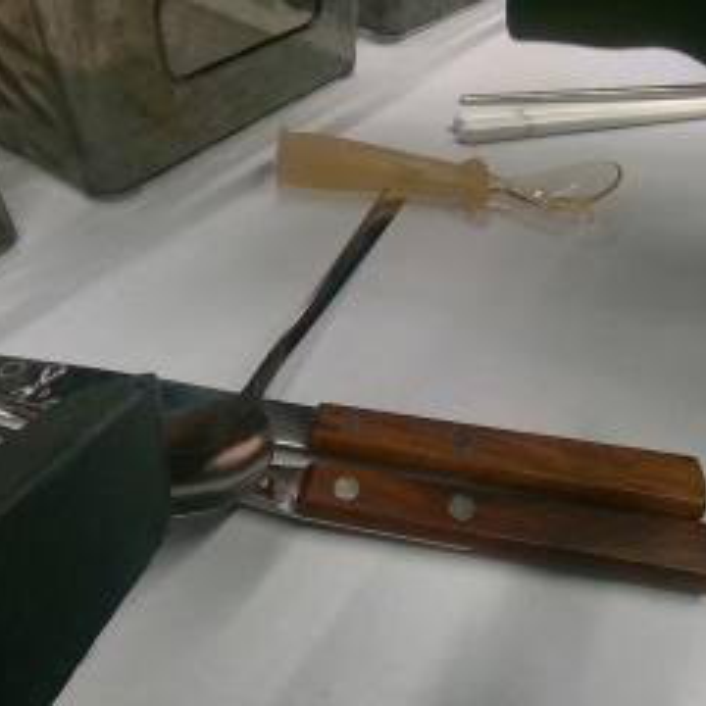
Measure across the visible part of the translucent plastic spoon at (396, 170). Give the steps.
True span ≈ 13.3 cm
Edges: (279, 159), (610, 191)
Span in the image = sqrt((610 - 279)^2 + (191 - 159)^2) = 333 px
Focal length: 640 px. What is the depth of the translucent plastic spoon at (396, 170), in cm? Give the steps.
Distance from the camera = focal length * true span / span in the image = 640 * 13.3 / 333 = 25.6 cm
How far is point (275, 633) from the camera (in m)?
0.13
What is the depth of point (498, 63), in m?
0.34
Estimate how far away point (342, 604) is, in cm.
13.9
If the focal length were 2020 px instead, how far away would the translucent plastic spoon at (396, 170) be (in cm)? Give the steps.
Distance from the camera = focal length * true span / span in the image = 2020 * 13.3 / 333 = 80.7 cm
